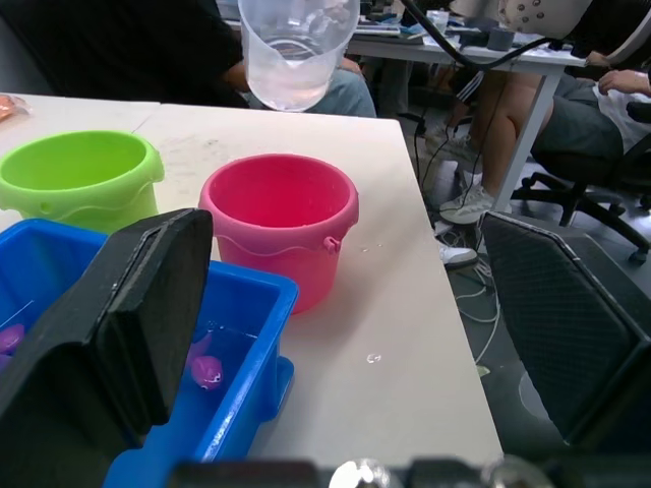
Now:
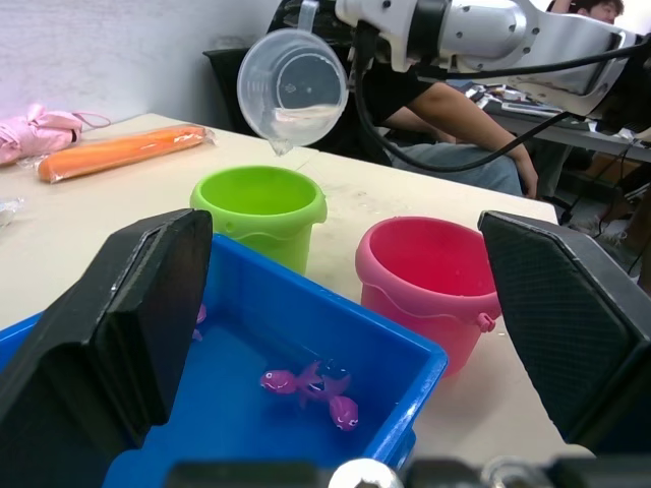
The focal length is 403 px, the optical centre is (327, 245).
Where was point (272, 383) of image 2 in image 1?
hidden
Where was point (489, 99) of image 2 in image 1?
[328, 21]
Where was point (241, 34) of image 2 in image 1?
out of view
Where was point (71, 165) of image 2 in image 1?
out of view
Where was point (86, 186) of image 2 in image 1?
out of view
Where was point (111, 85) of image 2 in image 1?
out of view
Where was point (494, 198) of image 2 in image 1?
[345, 123]
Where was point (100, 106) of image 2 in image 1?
out of view
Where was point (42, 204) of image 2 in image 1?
out of view
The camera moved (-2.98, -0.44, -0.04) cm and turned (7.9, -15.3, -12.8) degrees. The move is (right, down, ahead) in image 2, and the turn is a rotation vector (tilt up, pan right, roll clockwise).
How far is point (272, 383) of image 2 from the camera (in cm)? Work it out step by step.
Same point in image 1: hidden, so can't triangulate
Estimated depth ≈ 25.6 cm
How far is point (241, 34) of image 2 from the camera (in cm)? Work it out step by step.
Same point in image 1: out of view, so can't triangulate
Estimated depth ≈ 95.9 cm
